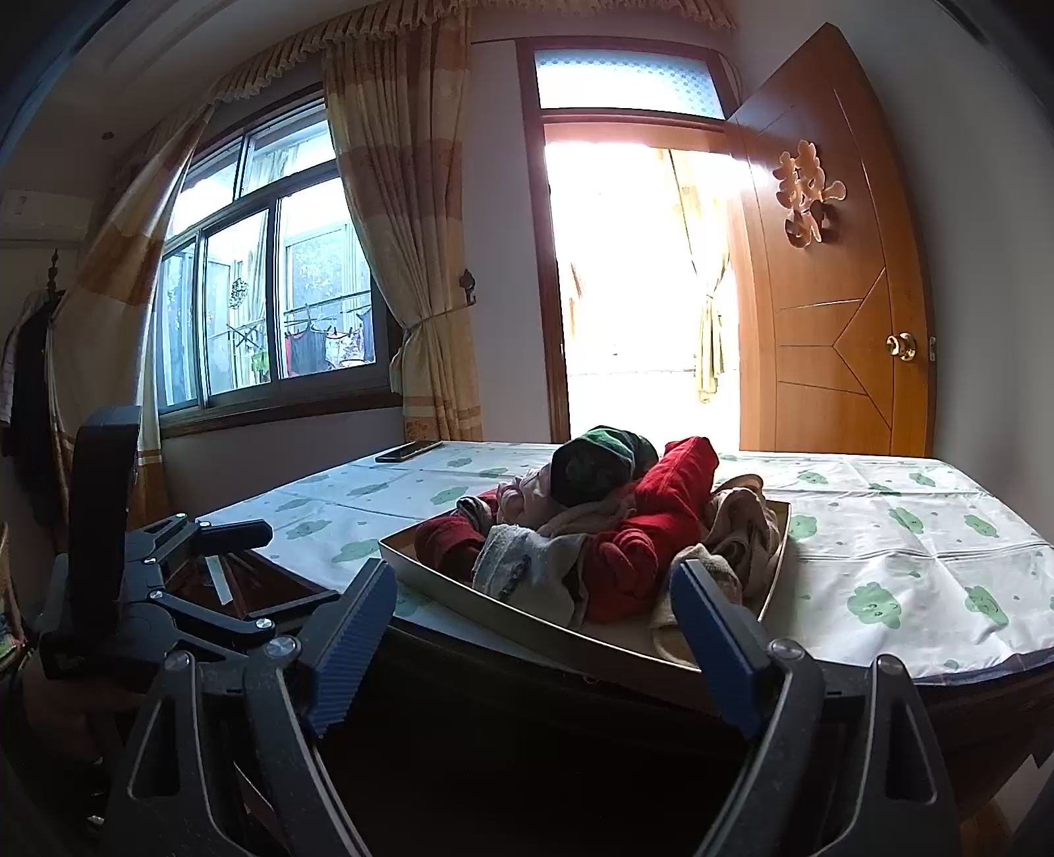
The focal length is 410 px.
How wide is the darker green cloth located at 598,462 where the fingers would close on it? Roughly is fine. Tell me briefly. About 5 centimetres.
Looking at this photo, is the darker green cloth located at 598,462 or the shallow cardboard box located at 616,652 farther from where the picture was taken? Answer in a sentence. My answer is the darker green cloth.
